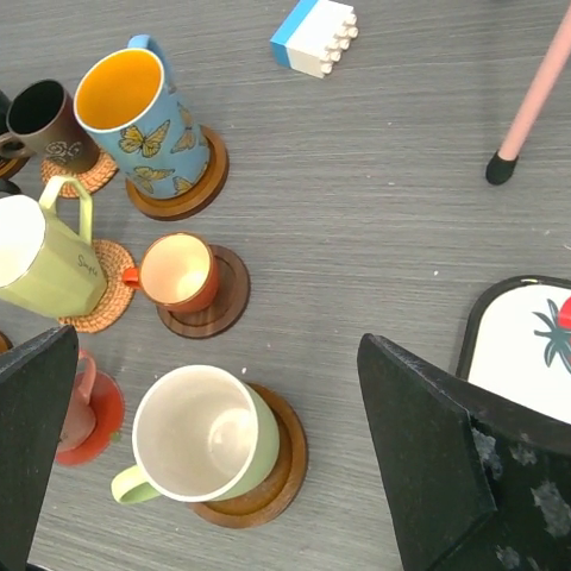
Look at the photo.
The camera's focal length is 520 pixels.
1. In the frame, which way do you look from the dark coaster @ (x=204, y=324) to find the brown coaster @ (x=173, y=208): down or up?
up
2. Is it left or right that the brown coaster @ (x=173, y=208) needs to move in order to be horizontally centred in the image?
right
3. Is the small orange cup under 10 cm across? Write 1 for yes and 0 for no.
1
